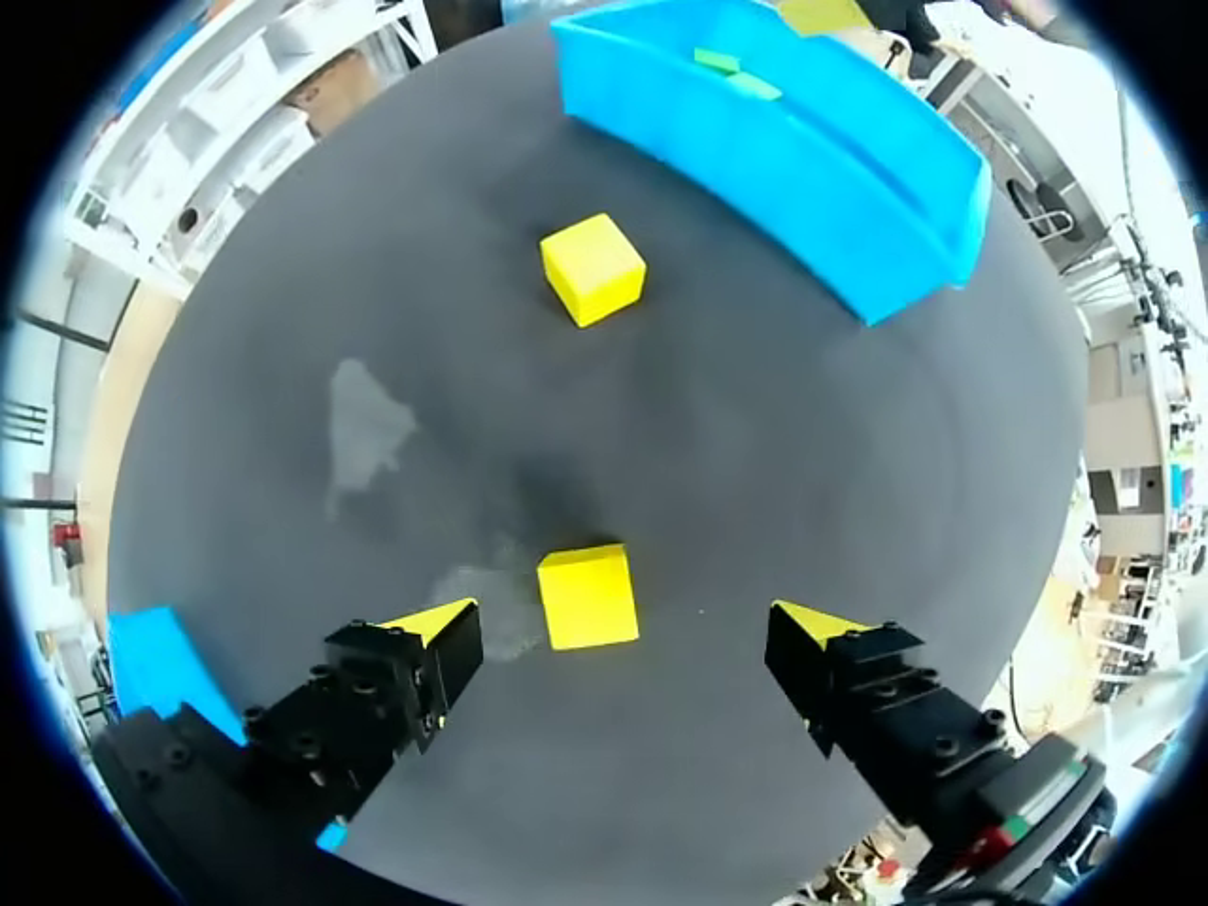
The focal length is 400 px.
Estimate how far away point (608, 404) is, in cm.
16.1
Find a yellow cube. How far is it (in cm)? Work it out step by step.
Pixel: (587, 595)
Opposite edges: (542, 604), (634, 591)
Apparent span = sqrt((634 - 542)**2 + (604 - 591)**2) = 93 px
True span ~ 3.0 cm
Distance = focal length * true span / apparent span = 400 * 3.0 / 93 = 12.9 cm
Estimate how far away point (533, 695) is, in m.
0.150
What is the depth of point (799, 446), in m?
0.166
